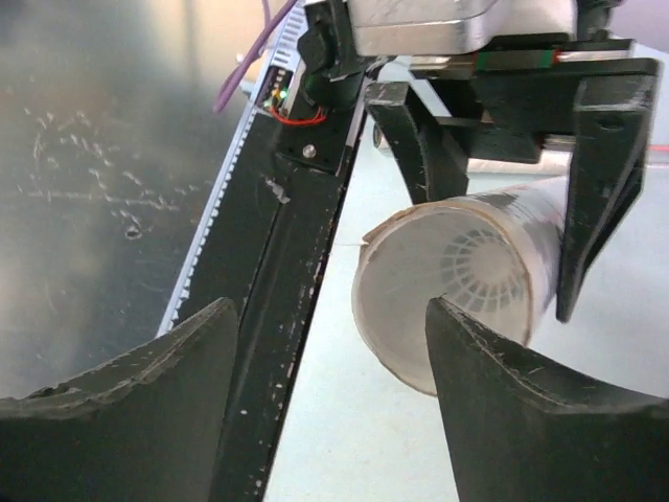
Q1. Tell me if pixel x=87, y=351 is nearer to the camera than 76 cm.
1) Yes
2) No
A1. 1)

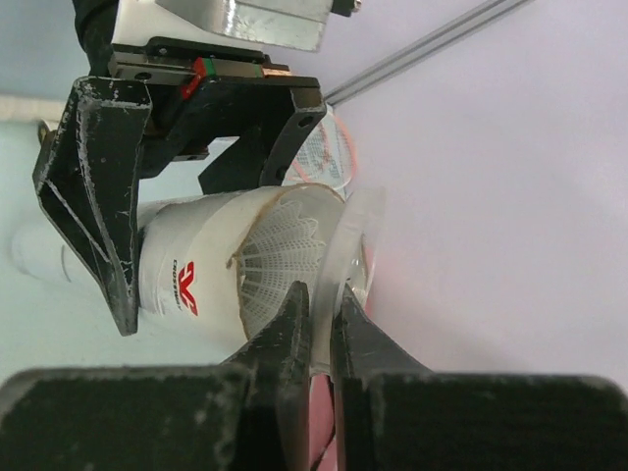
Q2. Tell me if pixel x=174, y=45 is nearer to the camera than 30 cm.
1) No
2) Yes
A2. 2)

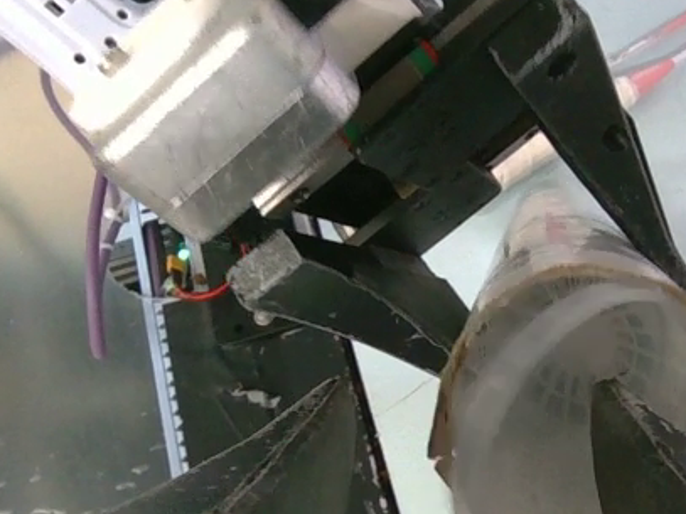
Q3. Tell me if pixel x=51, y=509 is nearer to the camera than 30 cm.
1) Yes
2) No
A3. 2)

